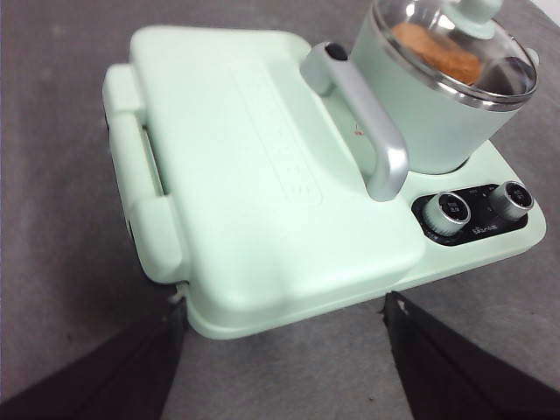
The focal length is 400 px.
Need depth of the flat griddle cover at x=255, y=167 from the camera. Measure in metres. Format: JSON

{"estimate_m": 0.274}

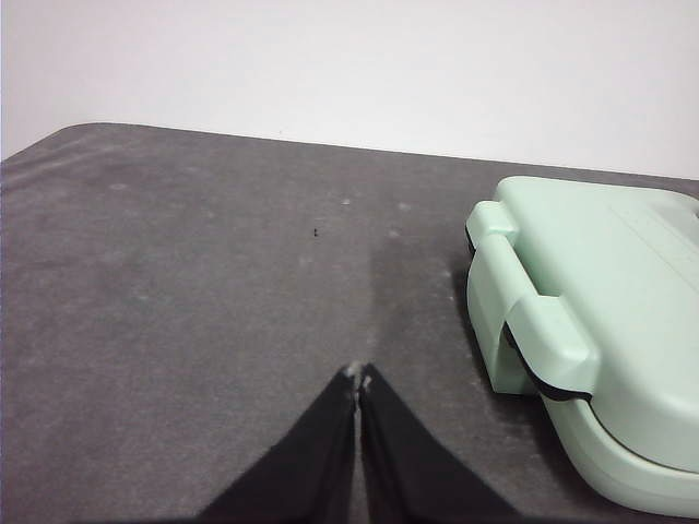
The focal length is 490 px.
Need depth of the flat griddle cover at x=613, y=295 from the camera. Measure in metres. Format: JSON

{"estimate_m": 0.252}

